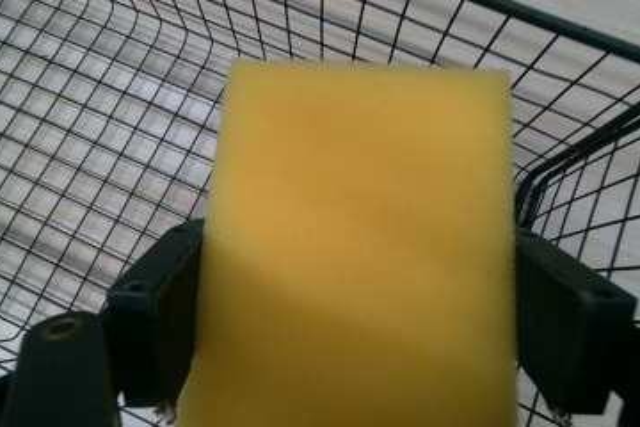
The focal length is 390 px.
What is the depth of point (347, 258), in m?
0.082
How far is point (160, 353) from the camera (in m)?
0.067
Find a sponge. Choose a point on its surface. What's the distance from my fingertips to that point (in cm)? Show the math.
Where the fingertips would meet: at (339, 235), depth ≈ 11.2 cm
Sponge: at (360, 241), depth ≈ 8.3 cm
Forward = object depth - fingertip depth = 8.3 - 11.2 = -2.9 cm
Right of the fingertips ≈ 0.2 cm
Down from the fingertips ≈ -0.1 cm
Distance = √(forward² + right² + down²) = √((-2.9)² + 0.2² + (-0.1)²) = 2.9 cm
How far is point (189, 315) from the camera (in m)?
0.079
